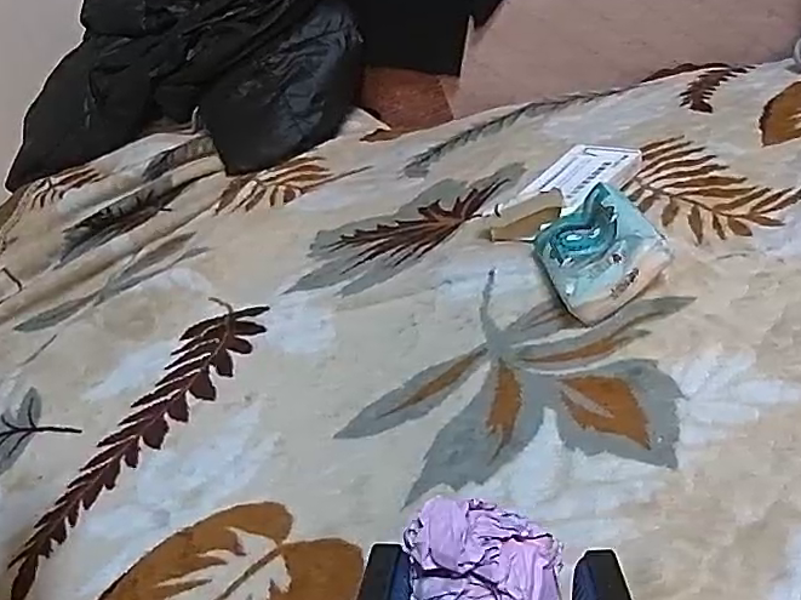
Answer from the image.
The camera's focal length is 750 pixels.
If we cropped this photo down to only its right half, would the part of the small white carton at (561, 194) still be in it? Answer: yes
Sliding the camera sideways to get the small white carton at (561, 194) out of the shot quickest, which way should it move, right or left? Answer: left
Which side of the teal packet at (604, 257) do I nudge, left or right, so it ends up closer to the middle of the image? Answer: right
